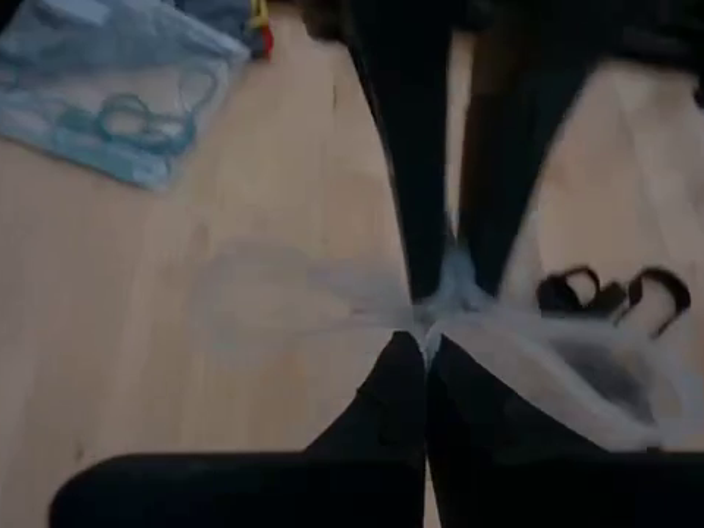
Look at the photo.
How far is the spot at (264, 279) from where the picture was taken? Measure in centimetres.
34
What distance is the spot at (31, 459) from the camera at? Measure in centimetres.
27
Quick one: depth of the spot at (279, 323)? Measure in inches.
13
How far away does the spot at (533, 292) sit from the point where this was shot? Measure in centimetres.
36
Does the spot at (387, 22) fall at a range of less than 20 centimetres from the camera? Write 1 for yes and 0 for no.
1
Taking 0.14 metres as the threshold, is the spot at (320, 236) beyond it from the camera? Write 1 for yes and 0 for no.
1
